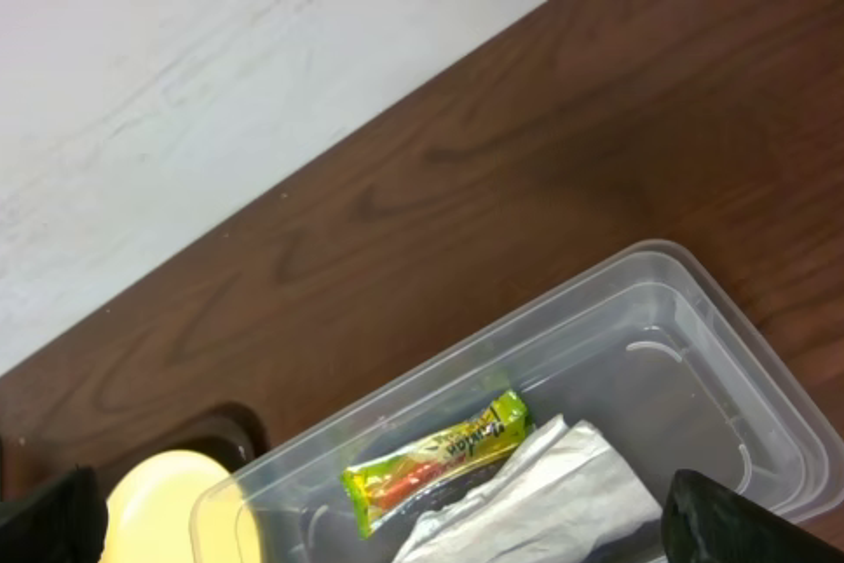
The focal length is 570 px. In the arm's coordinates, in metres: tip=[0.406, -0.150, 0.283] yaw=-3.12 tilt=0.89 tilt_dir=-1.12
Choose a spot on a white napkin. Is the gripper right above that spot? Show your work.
White napkin: at (565, 499)
Where the gripper would land: (596, 520)
Error right in the picture ~ -0.015 m
Error up in the picture ~ 0.012 m
Picture right, in the arm's axes = (cos(yaw), sin(yaw)) = (cos(-3.12), sin(-3.12)) = (-1.000, -0.022)
Picture up, in the arm's axes = (-sin(yaw), cos(yaw)) = (0.022, -1.000)
Move = error right * picture right + error up * picture up = -0.015 * (-1.000, -0.022) + 0.012 * (0.022, -1.000) = (0.015, -0.012) m
Target = tip + move = (0.406, -0.150) + (0.015, -0.012) = (0.421, -0.162) m
Length of the move = sqrt(0.015**2 + (-0.012)**2) = 0.019 m
Lined up (within 0.02 m)? 0.019 < 0.02, so yes
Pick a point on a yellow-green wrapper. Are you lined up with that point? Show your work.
Yellow-green wrapper: at (469, 445)
Where the gripper would land: (596, 520)
Error right in the picture ~ -0.069 m
Error up in the picture ~ 0.045 m
Picture right, in the arm's axes = (cos(yaw), sin(yaw)) = (cos(-3.12), sin(-3.12)) = (-1.000, -0.022)
Picture up, in the arm's axes = (-sin(yaw), cos(yaw)) = (0.022, -1.000)
Move = error right * picture right + error up * picture up = -0.069 * (-1.000, -0.022) + 0.045 * (0.022, -1.000) = (0.070, -0.043) m
Target = tip + move = (0.406, -0.150) + (0.070, -0.043) = (0.476, -0.193) m
Length of the move = sqrt(0.070**2 + (-0.043)**2) = 0.082 m
Lined up (within 0.02 m)? 0.082 >= 0.02, so no
